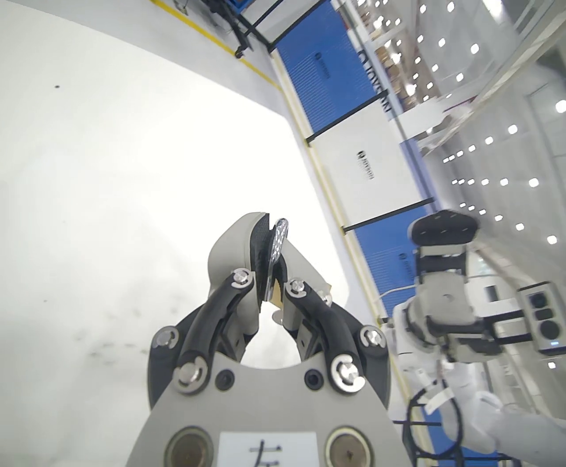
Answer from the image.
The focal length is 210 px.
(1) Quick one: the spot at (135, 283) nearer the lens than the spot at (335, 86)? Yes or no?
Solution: Yes.
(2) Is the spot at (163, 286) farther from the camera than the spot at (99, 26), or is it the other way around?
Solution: The spot at (99, 26).
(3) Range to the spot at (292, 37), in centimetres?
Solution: 294.9 cm.
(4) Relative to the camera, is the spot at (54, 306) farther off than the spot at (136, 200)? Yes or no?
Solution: No.
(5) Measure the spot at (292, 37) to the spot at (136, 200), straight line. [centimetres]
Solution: 396.6 cm.
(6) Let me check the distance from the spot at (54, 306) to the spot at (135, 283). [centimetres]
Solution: 5.9 cm.
